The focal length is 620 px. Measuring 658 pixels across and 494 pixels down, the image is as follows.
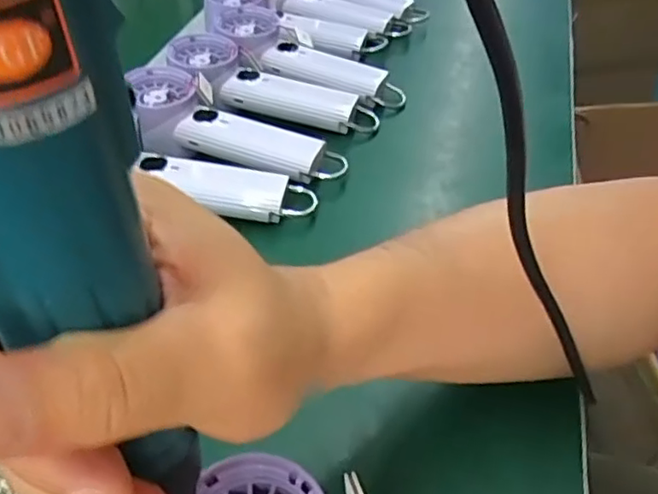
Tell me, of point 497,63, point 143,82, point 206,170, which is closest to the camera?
point 497,63

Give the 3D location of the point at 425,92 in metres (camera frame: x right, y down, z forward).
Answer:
(0.090, -0.144, 0.584)

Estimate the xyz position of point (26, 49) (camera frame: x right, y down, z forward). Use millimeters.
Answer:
(-45, -29, 90)

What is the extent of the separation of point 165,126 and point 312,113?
5.04 inches

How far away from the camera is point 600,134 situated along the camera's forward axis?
3.896 feet

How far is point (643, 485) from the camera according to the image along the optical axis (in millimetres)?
484

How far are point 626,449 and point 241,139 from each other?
1.986ft

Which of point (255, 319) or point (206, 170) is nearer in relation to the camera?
point (255, 319)

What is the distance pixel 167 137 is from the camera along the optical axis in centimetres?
50.0

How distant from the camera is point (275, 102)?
1.778 feet

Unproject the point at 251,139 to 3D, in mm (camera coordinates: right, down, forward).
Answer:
(-62, -85, 490)

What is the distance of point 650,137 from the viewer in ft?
3.868

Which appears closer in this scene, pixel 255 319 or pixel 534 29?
pixel 255 319

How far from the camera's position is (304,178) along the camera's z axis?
0.484 m

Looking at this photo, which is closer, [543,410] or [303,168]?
[543,410]

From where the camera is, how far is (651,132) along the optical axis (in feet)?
3.848

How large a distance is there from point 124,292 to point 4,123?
4.8 centimetres

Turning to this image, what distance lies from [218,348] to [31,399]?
0.042 meters

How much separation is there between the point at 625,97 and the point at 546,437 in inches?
80.96

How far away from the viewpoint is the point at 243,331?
0.149 m

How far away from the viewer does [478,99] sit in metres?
0.587

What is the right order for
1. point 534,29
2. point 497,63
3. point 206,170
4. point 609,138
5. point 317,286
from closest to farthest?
point 497,63 < point 317,286 < point 206,170 < point 534,29 < point 609,138

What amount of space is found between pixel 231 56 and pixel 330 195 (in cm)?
16.6
